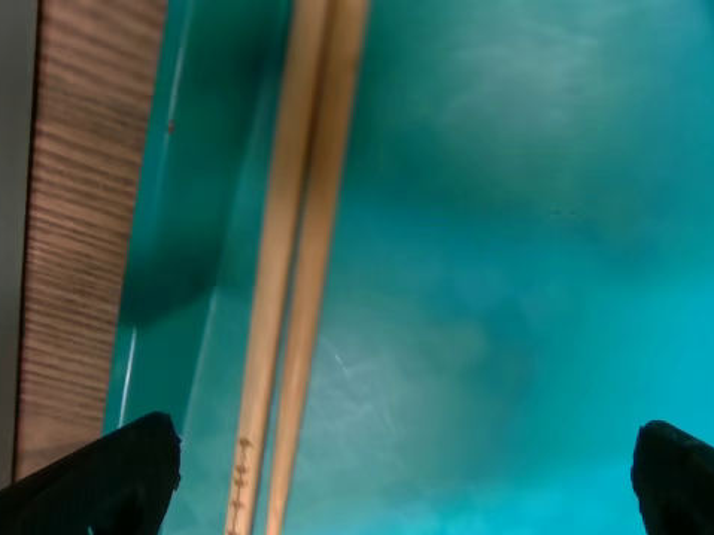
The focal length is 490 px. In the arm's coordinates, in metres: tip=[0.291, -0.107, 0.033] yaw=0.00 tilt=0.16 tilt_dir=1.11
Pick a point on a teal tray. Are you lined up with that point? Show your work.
Teal tray: at (610, 148)
Going straight down, the gripper lands at: (394, 346)
Offset right in the picture ≈ 0.053 m
Offset up in the picture ≈ 0.054 m
Picture right, in the arm's axes = (cos(yaw), sin(yaw)) = (cos(0.00), sin(0.00)) = (1.000, 0.000)
Picture up, in the arm's axes = (-sin(yaw), cos(yaw)) = (0.000, 1.000)
Move = offset right × picture right + offset up × picture up = 0.053 × (1.000, 0.000) + 0.054 × (0.000, 1.000) = (0.053, 0.054) m
New position = tip + move = (0.291, -0.107) + (0.053, 0.054) = (0.344, -0.053) m
Distance to move = √(0.053² + 0.054²) = 0.076 m
Lined up (within 0.02 m)? 0.076 ≥ 0.02, so no
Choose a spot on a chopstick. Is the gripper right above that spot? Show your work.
Chopstick: at (295, 373)
Going straight down, the gripper lands at: (394, 346)
Offset right in the picture ≈ -0.027 m
Offset up in the picture ≈ -0.008 m
Picture right, in the arm's axes = (cos(yaw), sin(yaw)) = (cos(0.00), sin(0.00)) = (1.000, 0.000)
Picture up, in the arm's axes = (-sin(yaw), cos(yaw)) = (0.000, 1.000)
Move = offset right × picture right + offset up × picture up = -0.027 × (1.000, 0.000) + (-0.008) × (0.000, 1.000) = (-0.027, -0.008) m
New position = tip + move = (0.291, -0.107) + (-0.027, -0.008) = (0.264, -0.115) m
Distance to move = √((-0.027)² + (-0.008)²) = 0.028 m
Lined up (within 0.02 m)? 0.028 ≥ 0.02, so no
